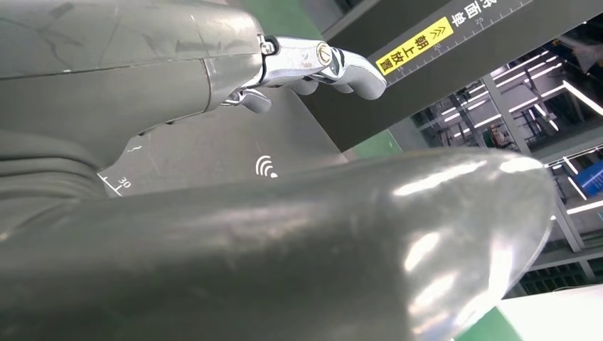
For this image, determine the depth of pixel [159, 187]. (Unit: centimetres) Reply in plain English.
=> Estimated at 23.8cm.
Distance of pixel [175, 185] from the lens, in centimetres? Reply in plain English.
=> Depth: 24.9cm.
How far is pixel [175, 185] located from pixel [159, 187], in centimetres? Reply in plain English.
=> roughly 1.4cm
